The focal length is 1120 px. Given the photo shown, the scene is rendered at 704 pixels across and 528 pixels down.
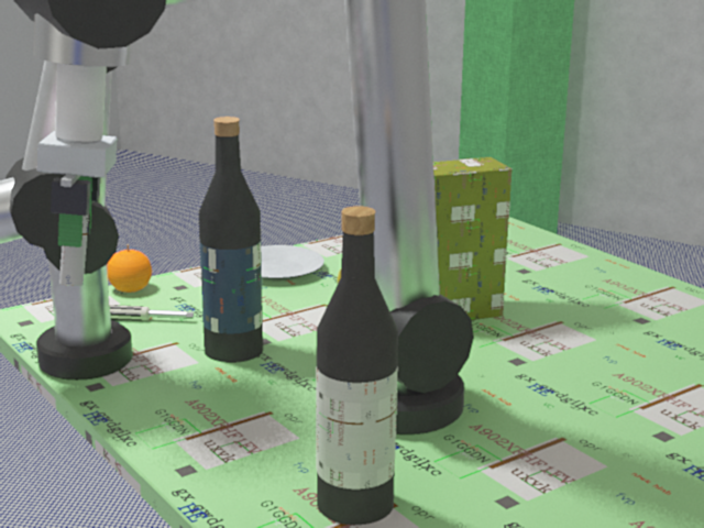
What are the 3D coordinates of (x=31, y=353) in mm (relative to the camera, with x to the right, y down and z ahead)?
(-407, 114, 1418)

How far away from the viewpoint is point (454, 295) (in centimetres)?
150.8

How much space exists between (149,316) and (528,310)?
1.723ft

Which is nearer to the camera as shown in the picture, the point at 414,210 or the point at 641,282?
the point at 414,210

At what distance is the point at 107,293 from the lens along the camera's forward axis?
1363mm

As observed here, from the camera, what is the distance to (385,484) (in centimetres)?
106.2

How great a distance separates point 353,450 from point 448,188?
511mm

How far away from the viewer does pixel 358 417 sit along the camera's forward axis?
1023mm

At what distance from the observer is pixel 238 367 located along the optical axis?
1.38m

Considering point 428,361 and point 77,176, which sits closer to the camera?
point 77,176

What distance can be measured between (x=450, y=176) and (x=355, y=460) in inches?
20.40

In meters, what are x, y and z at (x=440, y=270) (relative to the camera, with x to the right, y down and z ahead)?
(0.118, 0.008, 1.487)

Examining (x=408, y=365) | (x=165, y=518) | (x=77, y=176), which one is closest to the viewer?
(x=77, y=176)

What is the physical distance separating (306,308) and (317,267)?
0.12 m

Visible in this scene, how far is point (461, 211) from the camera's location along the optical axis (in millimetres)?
1468

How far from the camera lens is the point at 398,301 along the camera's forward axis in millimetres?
1199

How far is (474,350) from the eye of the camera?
1439 mm
